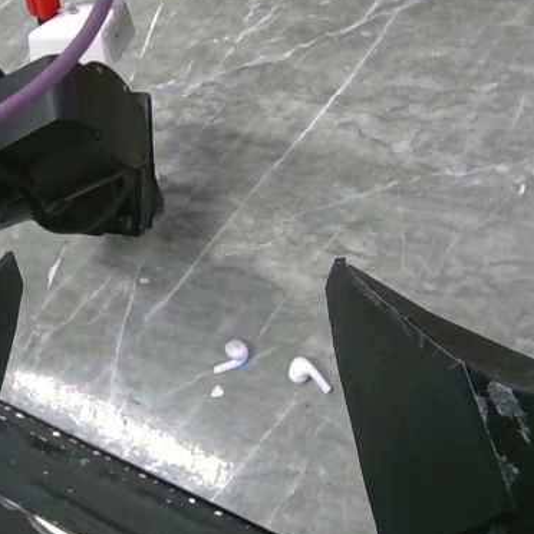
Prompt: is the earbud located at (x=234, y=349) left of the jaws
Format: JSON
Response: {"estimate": false}

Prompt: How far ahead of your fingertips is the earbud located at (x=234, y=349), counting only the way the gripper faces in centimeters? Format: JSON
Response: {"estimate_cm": 10.4}

